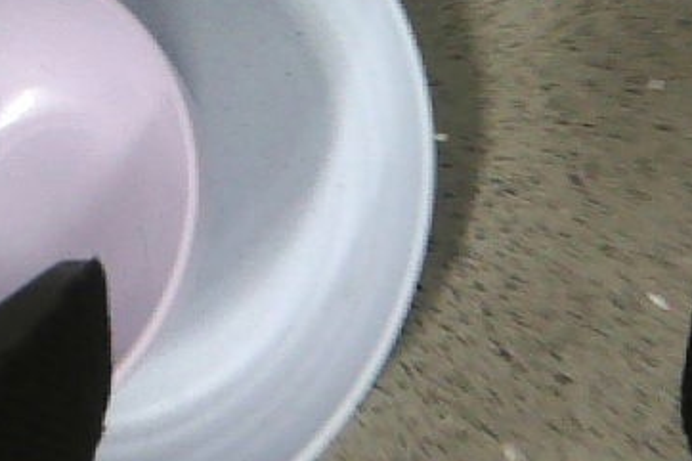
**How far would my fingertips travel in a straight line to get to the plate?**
From the end effector fingertips to the plate it is 197 mm.

